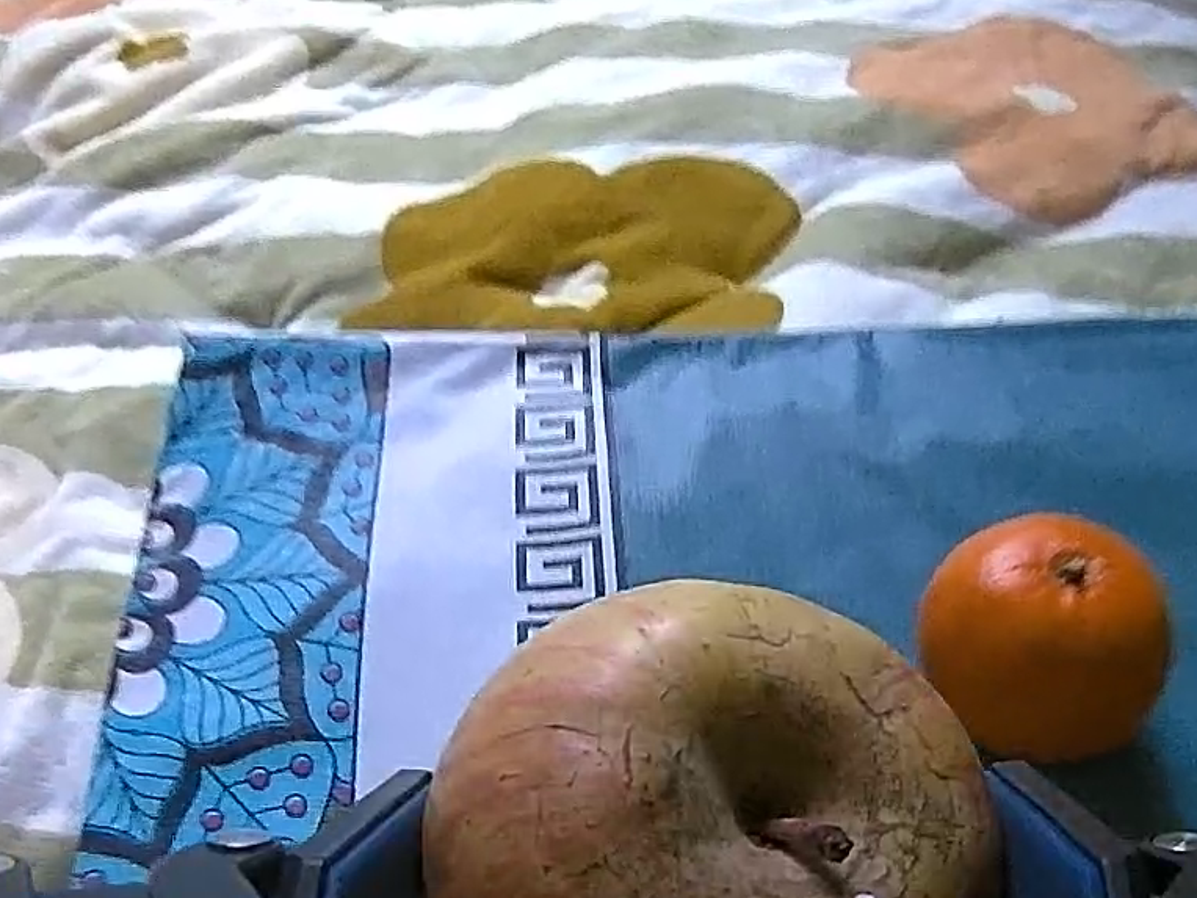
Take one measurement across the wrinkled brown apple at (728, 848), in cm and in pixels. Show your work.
True size ≈ 6.3 cm
Edge pixels: (420, 848), (1000, 848)
Apparent size = 1000 − 420 = 580 px
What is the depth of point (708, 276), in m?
0.669
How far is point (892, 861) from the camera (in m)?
0.118
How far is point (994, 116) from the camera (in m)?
0.793
